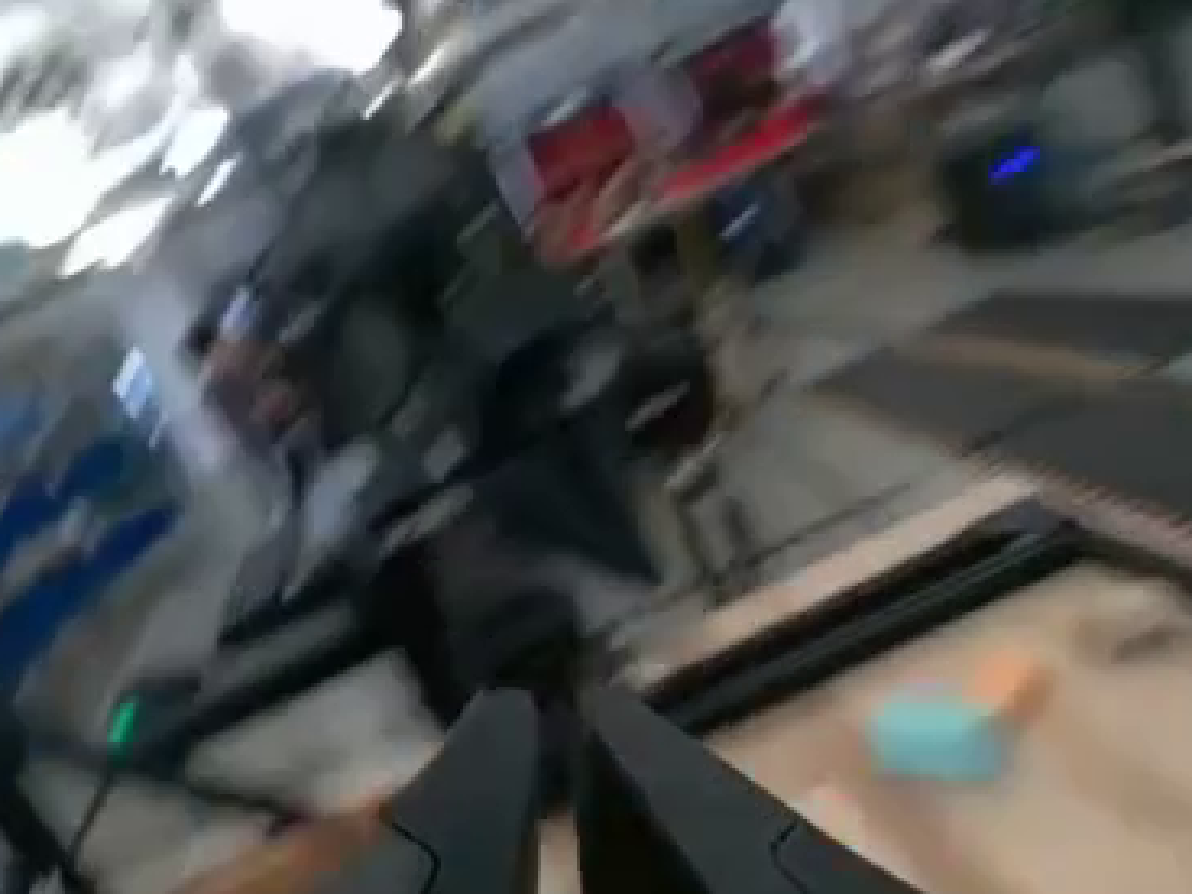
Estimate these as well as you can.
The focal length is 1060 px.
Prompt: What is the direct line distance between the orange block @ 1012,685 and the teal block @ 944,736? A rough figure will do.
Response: The real-world distance between the orange block @ 1012,685 and the teal block @ 944,736 is approximately 5 cm.

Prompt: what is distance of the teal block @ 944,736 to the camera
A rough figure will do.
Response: From the lens, the teal block @ 944,736 is about 58 cm away.

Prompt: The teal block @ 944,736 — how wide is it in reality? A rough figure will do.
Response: The real-world width of the teal block @ 944,736 is close to 7 cm.

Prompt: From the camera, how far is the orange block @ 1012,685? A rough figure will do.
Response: From the viewpoint of this photo, the orange block @ 1012,685 is 60 cm away.

